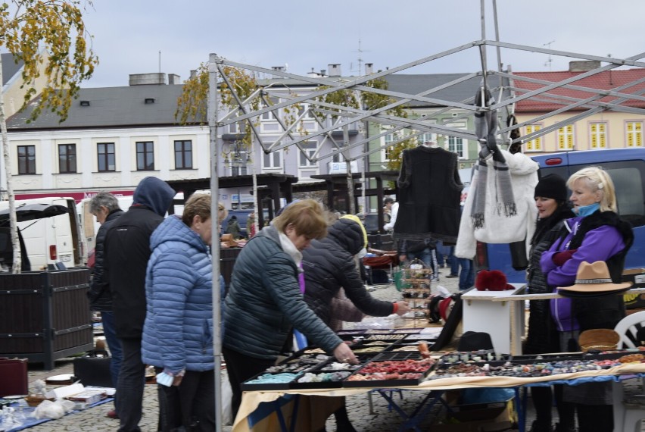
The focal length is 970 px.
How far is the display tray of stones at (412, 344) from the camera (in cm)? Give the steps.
Edge pixels: (387, 350), (432, 348)
Physical size ≈ 28.9 cm
Size in pixels = √((432 − 387)² + (350 − 348)²) = 45 px
Distance from the camera = focal length × physical size ÷ size in pixels = 970 × 28.9 ÷ 45 = 623.0 cm
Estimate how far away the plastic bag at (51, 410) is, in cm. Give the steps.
Edge pixels: (34, 410), (73, 409)
Physical size ≈ 32.0 cm
Size in pixels = √((73 − 34)² + (410 − 409)²) = 39 px
Distance from the camera = focal length × physical size ÷ size in pixels = 970 × 32.0 ÷ 39 = 795.9 cm
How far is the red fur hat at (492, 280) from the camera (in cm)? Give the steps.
Edge pixels: (475, 286), (514, 287)
Physical size ≈ 24.4 cm
Size in pixels = √((514 − 475)² + (287 − 286)²) = 39 px
Distance from the camera = focal length × physical size ÷ size in pixels = 970 × 24.4 ÷ 39 = 606.9 cm
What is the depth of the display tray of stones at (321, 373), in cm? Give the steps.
Edge pixels: (290, 385), (360, 366)
Physical size ≈ 37.0 cm
Size in pixels = √((360 − 290)² + (385 − 366)²) = 73 px
Distance from the camera = focal length × physical size ÷ size in pixels = 970 × 37.0 ÷ 73 = 491.6 cm
